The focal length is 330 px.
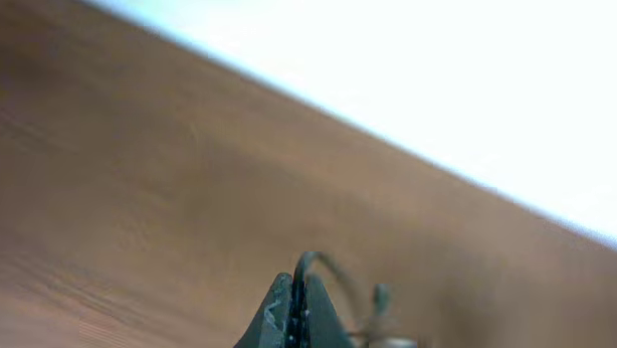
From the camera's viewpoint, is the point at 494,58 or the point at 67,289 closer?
the point at 67,289

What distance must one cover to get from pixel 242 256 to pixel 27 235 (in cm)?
24.5

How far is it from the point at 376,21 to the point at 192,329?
1.471 feet

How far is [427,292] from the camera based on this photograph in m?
0.47

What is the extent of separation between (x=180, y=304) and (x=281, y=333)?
370 millimetres

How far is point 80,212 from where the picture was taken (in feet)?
1.28

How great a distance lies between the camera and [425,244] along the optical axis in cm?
51.0

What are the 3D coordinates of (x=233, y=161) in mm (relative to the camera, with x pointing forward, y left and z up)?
(481, 110, 18)

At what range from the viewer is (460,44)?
42.8 cm

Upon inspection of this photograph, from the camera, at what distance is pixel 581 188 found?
569 mm

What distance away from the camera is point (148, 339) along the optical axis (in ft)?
1.16

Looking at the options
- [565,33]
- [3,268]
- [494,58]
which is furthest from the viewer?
[494,58]

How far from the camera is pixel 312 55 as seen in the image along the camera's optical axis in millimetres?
513

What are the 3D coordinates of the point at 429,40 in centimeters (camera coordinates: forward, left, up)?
(43.6, -16.2, 17.8)

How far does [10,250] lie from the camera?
35.4cm

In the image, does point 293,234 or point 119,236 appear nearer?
point 119,236

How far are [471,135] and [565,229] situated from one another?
0.28 m

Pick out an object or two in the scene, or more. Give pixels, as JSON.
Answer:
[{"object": "thin black cable", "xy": [330, 266]}]
